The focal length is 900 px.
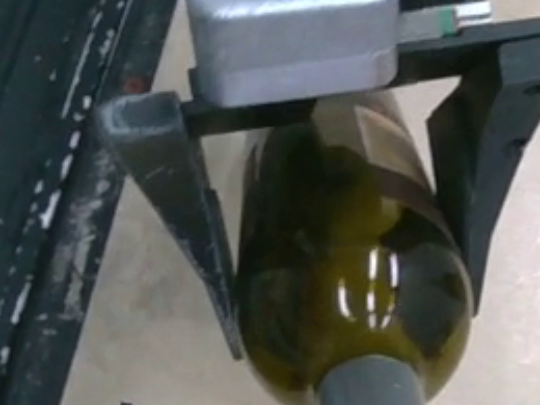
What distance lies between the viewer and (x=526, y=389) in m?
0.429

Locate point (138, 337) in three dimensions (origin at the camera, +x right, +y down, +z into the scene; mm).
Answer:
(-58, 61, 423)

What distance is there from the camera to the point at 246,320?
27.3cm

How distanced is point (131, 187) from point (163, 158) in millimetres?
208

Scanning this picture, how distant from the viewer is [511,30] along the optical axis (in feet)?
0.773

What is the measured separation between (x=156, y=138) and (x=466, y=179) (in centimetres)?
10.2

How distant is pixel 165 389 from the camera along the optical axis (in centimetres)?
41.6

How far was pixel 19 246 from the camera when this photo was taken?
1.413ft

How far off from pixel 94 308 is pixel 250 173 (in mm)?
144

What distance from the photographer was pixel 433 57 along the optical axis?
243mm

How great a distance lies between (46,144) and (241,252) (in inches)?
7.51

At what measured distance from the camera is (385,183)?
0.276 metres

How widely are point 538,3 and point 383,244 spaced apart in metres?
0.318

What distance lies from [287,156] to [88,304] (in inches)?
6.76

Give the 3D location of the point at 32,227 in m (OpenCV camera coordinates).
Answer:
(-0.106, 0.011, 0.435)

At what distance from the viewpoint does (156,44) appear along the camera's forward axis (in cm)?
48.0

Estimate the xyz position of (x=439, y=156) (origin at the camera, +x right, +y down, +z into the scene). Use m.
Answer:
(0.060, -0.016, 0.314)

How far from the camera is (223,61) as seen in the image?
0.599 feet
